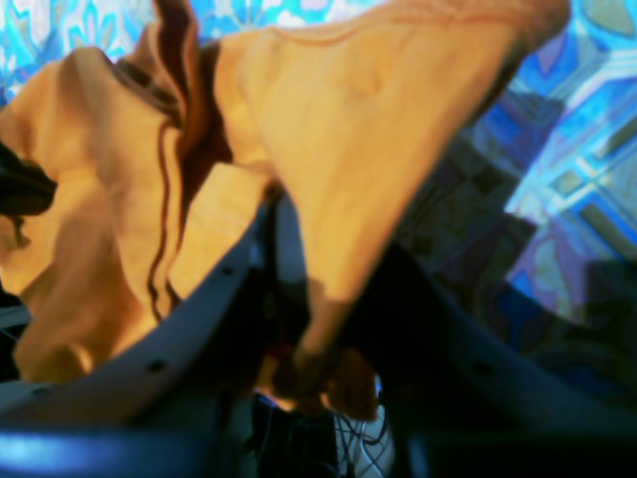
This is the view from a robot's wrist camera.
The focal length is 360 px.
How far off is the spot at (480, 166) from whoever took this picture in millimeters?
Approximately 131 mm
How far is the spot at (597, 51) located from the spot at (584, 267) in millimeters?
Approximately 68 mm
The spot at (548, 187) is how far from the camera in millimeters?
Approximately 122 mm
How far away does the spot at (597, 51) sit from the point where this was shot in millimeters?
Approximately 112 mm
